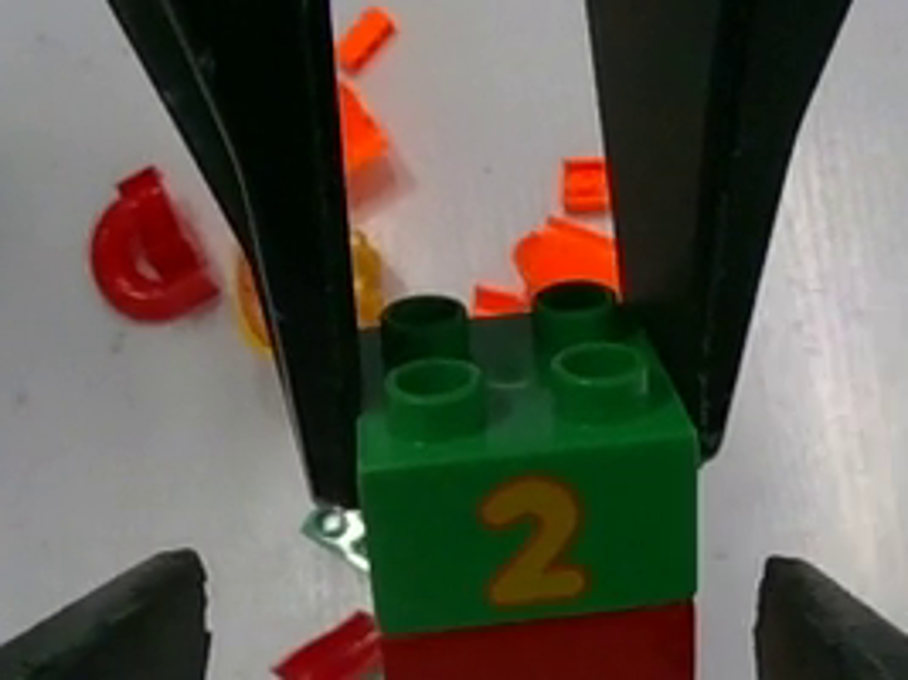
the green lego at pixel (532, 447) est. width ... 1.2 inches
